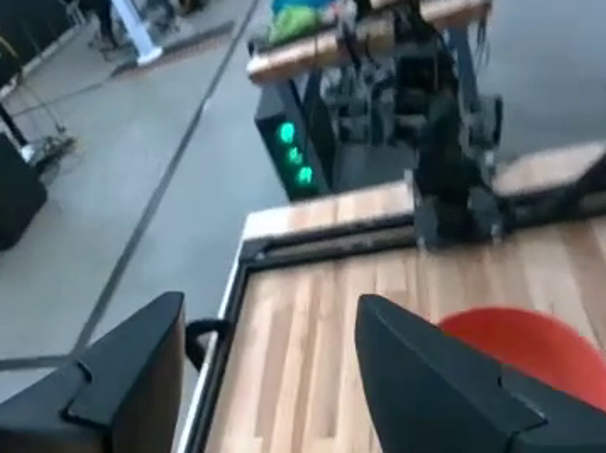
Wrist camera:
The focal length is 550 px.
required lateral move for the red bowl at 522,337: right
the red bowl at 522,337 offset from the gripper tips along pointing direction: 31 centimetres
